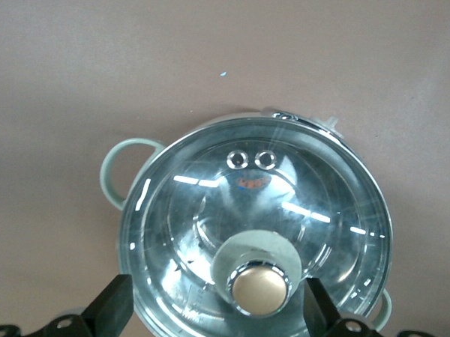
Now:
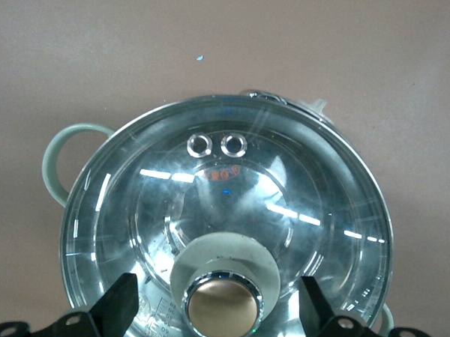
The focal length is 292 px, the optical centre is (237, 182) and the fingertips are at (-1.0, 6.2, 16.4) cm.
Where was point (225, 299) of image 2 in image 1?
[261, 282]
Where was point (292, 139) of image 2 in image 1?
[312, 154]
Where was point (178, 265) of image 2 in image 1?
[220, 256]
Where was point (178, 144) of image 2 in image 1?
[215, 156]
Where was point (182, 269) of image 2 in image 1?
[223, 259]
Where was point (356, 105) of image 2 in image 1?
[361, 116]
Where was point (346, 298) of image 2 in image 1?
[350, 287]
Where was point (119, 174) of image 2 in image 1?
[164, 181]
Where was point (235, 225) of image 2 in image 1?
[261, 223]
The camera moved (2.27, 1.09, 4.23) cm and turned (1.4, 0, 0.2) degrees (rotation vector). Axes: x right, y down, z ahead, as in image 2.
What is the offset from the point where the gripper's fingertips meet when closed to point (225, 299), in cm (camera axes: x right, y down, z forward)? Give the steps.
In image 1: (261, 282)
Lens distortion: small
With the camera's turn undone = (261, 282) rotated by (-1.4, 0, -0.2) degrees = (262, 290)
Shift in x = 262 - 225 = 37 px
Pixels from centre = 262 - 237 = 25 px
Depth = (focal length * move right - pixels from centre * move ahead) / shift = (292 * 2.27 - 25 * 4.23) / 37 = (662.84 - 105.75) / 37 = 557.09 / 37 = 15.1 cm
Right of the camera = (x - centre x) * depth / focal length = (225 - 237) * 15.1 / 292 = -0.6 cm
Down from the camera = (y - centre y) * depth / focal length = (299 - 182) * 15.1 / 292 = 6.1 cm
Offset = (right, down, depth) - fingertips = (-0.6, 6.1, 15.1) - (-1.0, 6.2, 16.4) = (0.4, -0.1, -1.3) cm
If I closed now, would that point be between the fingertips? yes
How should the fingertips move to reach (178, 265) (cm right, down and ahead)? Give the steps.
In image 1: (220, 256)
Lens distortion: small
With the camera's turn undone = (220, 256) rotated by (-1.4, 0, -0.2) degrees = (220, 264)
Shift in x = 220 - 178 = 42 px
Pixels from centre = 220 - 237 = -17 px
Depth = (focal length * move right - pixels from centre * move ahead) / shift = (292 * 2.27 - (-17) * 4.23) / 42 = (662.84 - (-71.91)) / 42 = 734.75 / 42 = 17.5 cm
Right of the camera = (x - centre x) * depth / focal length = (178 - 237) * 17.5 / 292 = -3.5 cm
Down from the camera = (y - centre y) * depth / focal length = (265 - 182) * 17.5 / 292 = 5.0 cm
Offset = (right, down, depth) - fingertips = (-3.5, 5.0, 17.5) - (-1.0, 6.2, 16.4) = (-2.5, -1.2, 1.1) cm
If I closed now, would that point be between the fingertips? maybe
